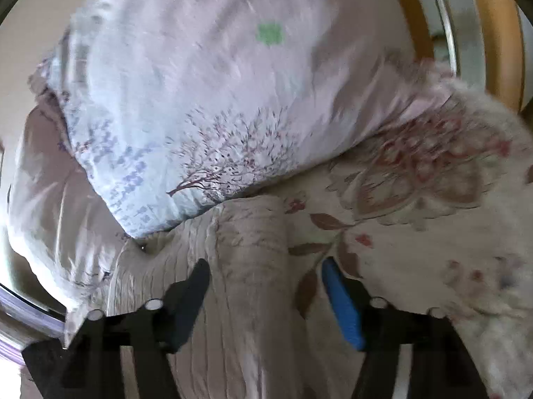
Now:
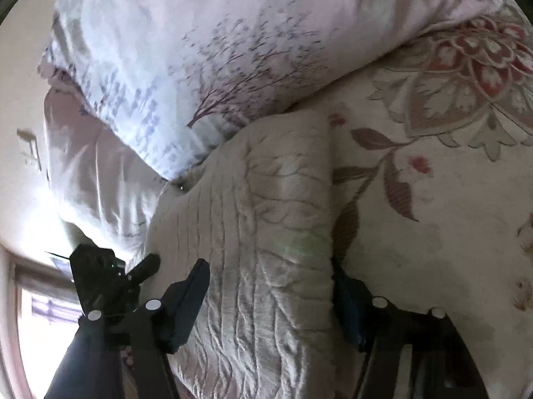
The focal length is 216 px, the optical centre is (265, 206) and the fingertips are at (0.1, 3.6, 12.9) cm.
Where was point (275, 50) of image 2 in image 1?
[262, 146]
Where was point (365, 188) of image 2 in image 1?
[322, 258]
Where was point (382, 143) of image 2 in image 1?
[335, 225]
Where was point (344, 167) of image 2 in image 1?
[305, 243]
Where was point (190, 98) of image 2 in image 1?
[178, 170]
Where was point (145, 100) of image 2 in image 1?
[133, 159]
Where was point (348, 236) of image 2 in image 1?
[310, 294]
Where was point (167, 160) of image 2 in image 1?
[139, 219]
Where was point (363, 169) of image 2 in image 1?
[320, 244]
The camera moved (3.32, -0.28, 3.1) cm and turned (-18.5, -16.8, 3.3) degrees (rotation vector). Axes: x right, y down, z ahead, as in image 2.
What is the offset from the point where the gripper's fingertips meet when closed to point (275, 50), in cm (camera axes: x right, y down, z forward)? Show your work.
Match in image 1: (262, 146)
Lens distortion: large, but it has little effect on this depth
With the camera's turn undone = (262, 146) rotated by (18.5, 16.8, -3.3) degrees = (326, 53)
Parallax in x = 326 − 275 = 51 px
Pixels from centre = 326 − 265 = 61 px
Depth = (focal length × move right − pixels from centre × move ahead) ÷ parallax = (216 × 3.32 − 61 × 3.1) ÷ 51 = (717.12 − 189.1) ÷ 51 = 528.02 ÷ 51 = 10.4 cm
Right of the camera ≈ 0.6 cm
Down from the camera ≈ -9.3 cm
From the fingertips = (right, down, depth) − fingertips = (0.6, -9.3, 10.4) − (0.1, 3.6, 12.9) = (0.5, -12.9, -2.5) cm
Between the fingers? no
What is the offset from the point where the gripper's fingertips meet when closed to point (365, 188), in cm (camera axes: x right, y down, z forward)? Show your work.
Match in image 1: (322, 258)
Lens distortion: too large to triangulate
Depth ≈ 11.5 cm
Right of the camera ≈ 5.7 cm
Down from the camera ≈ -1.0 cm
From the fingertips = (right, down, depth) − fingertips = (5.7, -1.0, 11.5) − (0.1, 3.6, 12.9) = (5.6, -4.6, -1.4) cm
Between the fingers? no
